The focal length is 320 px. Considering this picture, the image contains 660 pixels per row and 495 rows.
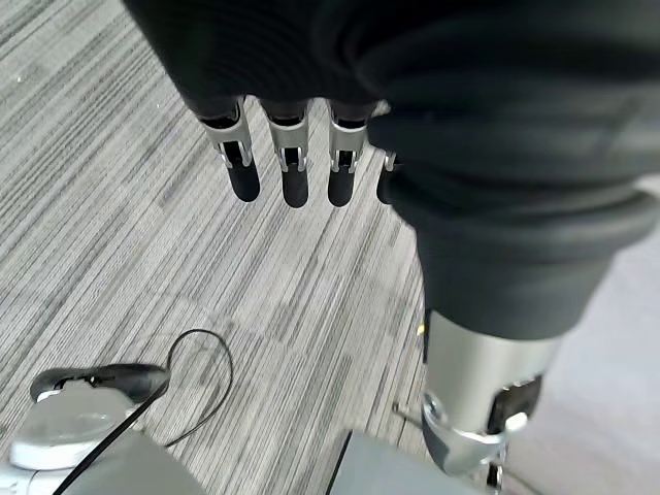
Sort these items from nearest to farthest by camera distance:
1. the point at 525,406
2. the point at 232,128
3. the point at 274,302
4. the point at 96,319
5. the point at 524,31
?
the point at 524,31 → the point at 525,406 → the point at 232,128 → the point at 96,319 → the point at 274,302

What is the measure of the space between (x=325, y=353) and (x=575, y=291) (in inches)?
27.72

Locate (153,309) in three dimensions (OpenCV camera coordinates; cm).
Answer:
(-32.7, 7.5, 57.2)

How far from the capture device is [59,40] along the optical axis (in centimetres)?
56.1

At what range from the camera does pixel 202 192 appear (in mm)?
646

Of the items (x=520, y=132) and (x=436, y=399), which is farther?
(x=436, y=399)

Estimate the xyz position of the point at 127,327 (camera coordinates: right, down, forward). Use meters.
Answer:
(-0.358, 0.102, 0.550)

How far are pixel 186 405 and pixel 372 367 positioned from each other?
0.416m

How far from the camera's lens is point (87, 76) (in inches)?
22.64

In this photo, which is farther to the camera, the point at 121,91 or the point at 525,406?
the point at 121,91

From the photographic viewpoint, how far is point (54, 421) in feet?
0.941

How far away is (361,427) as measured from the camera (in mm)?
751

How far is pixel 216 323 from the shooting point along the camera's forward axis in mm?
622

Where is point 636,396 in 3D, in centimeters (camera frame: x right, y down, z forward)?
(71.1, 30.7, 76.6)

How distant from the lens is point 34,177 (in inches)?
20.46

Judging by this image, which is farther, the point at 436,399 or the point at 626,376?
the point at 626,376

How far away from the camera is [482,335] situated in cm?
6.4

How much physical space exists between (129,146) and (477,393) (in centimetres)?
71.0

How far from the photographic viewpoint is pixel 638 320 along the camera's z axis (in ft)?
2.757

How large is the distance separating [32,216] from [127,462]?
49.1cm

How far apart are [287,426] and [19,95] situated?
29.79 inches

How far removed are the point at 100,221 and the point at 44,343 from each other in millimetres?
210

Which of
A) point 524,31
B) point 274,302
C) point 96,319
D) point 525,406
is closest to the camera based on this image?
point 524,31
